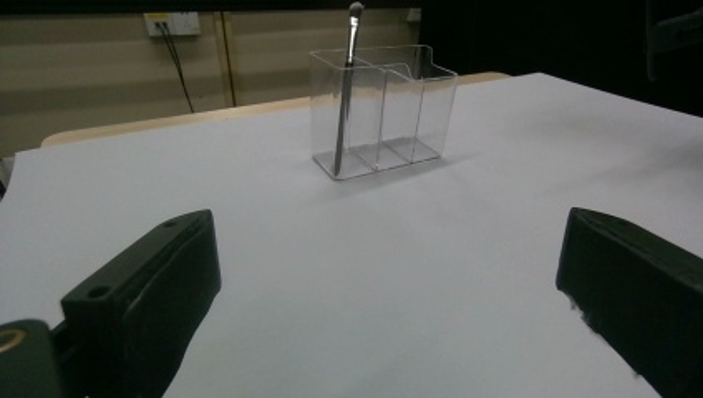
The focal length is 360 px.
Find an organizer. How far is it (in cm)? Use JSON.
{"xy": [393, 120], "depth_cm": 31.8}
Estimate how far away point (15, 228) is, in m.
0.256
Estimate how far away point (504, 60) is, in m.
1.369
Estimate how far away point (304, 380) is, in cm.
17.3
